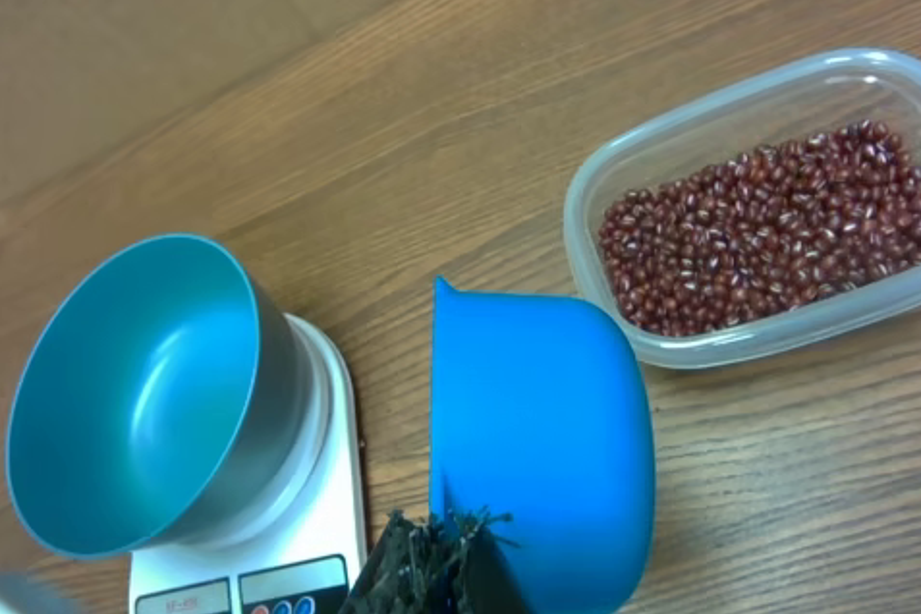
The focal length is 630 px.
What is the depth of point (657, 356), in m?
0.252
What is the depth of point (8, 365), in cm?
52.6
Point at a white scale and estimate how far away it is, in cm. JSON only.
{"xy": [238, 591], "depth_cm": 33.7}
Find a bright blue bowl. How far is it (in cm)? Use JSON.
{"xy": [165, 377], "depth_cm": 38.7}
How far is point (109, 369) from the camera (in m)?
0.375
